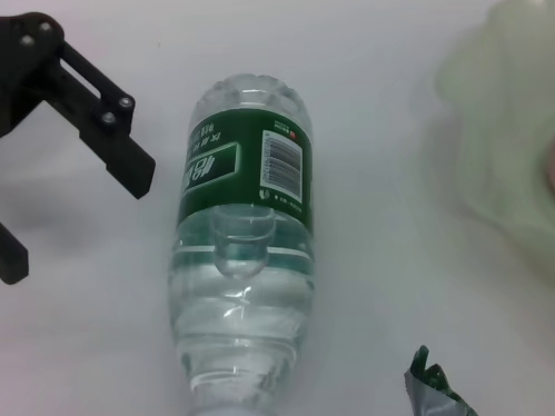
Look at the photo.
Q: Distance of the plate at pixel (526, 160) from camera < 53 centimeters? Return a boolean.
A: true
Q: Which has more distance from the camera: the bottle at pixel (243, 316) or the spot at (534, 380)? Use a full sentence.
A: Between the spot at (534, 380) and the bottle at pixel (243, 316), the object deeper in the scene is the spot at (534, 380).
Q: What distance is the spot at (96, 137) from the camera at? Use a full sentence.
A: The spot at (96, 137) is at a depth of 25.1 centimeters.
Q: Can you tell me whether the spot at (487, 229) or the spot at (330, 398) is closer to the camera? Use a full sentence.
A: Of the spot at (487, 229) and the spot at (330, 398), nearest the camera position is the spot at (330, 398).
